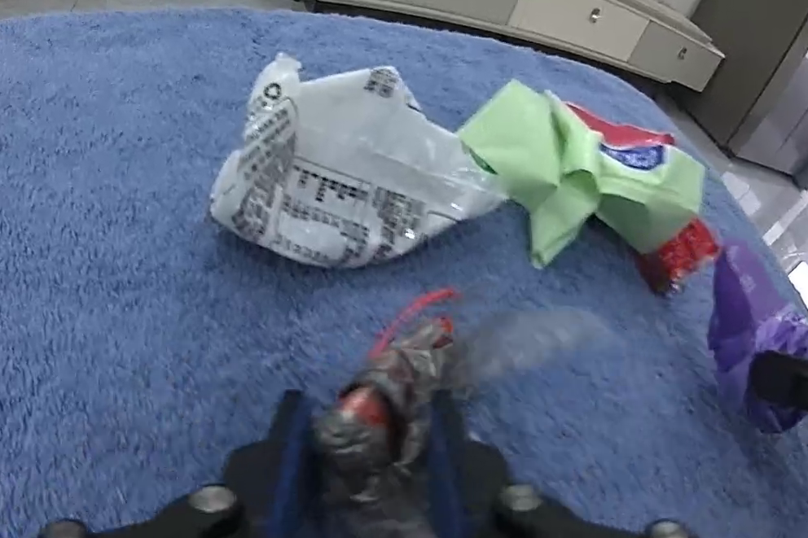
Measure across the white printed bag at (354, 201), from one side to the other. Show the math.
True size ≈ 6.7 cm
Edges: (328, 267), (404, 80)
Size in the image = sqrt((404 - 328)^2 + (267 - 80)^2) = 202 px
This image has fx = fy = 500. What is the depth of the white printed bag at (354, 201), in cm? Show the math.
Depth = focal length * true size / size in the image = 500 * 6.7 / 202 = 16.6 cm
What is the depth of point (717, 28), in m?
1.704
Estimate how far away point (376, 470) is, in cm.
11.2
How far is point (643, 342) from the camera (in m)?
0.186
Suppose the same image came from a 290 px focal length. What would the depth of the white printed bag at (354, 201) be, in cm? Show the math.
Depth = focal length * true size / size in the image = 290 * 6.7 / 202 = 9.6 cm
